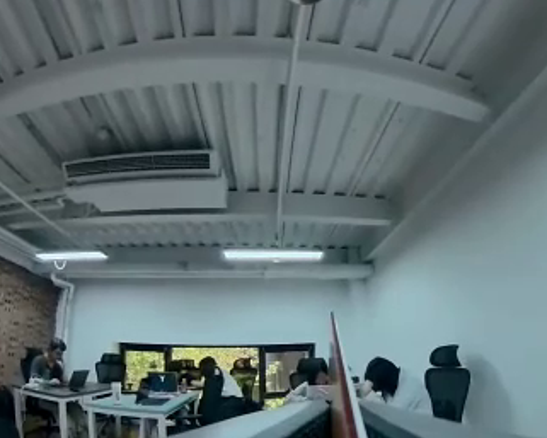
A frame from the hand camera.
> how far the surface at [215, 391] from the surface at [437, 336]
I need it in cm.
About 221 centimeters.
> Nearer to camera: the surface at [479, 346], or the surface at [222, 140]?
The surface at [479, 346] is in front.
> 100 centimeters — is the surface at [215, 391] closer than that to the camera? (Y/N)
N
> Estimate depth: the surface at [471, 397]. I need it in cm.
That's 127 centimeters.
> Give an estimate of the distance between the surface at [471, 397] and the surface at [254, 368]. I need it in cm.
Looks like 287 centimeters.
> I need the actual distance from the surface at [222, 140] to the surface at [479, 346], not the on-screen one. I need it in cm.
Around 264 centimeters, point to point.
> Range to the surface at [452, 270] in cm?
Looks like 180 centimeters.
> Which one is more in the foreground, the surface at [437, 336] or the surface at [254, 368]?
The surface at [437, 336].
